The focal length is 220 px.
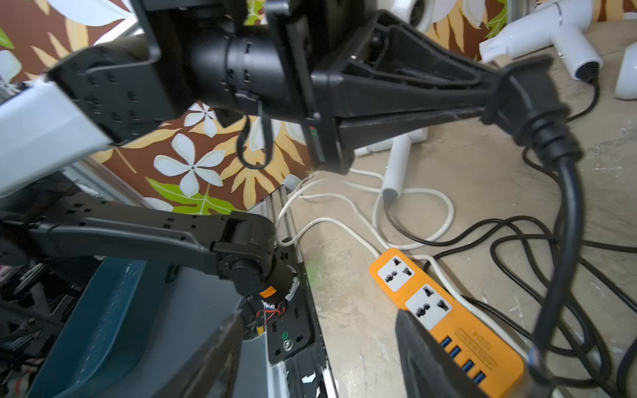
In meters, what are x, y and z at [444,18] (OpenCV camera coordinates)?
(0.308, -0.406, 0.538)

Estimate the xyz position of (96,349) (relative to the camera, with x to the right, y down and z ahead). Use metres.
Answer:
(-0.529, 0.337, 0.535)

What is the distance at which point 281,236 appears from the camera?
1.597ft

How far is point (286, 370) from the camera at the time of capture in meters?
0.295

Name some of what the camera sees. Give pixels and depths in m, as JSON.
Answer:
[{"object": "orange strip", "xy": [458, 331], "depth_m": 0.211}]

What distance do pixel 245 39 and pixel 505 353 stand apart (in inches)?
11.71

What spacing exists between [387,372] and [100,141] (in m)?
0.339

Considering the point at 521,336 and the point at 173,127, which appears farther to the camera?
the point at 173,127

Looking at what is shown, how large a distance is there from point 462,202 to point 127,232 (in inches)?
17.35

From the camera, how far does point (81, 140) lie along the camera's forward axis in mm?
178

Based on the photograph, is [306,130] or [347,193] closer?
[306,130]

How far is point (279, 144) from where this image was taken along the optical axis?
57.5cm

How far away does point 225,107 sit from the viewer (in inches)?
6.67

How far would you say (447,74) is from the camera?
0.382ft

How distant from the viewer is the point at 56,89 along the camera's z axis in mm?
153

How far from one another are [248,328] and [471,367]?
12.03 inches

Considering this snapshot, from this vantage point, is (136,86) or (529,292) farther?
(529,292)

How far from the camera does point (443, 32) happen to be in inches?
21.77
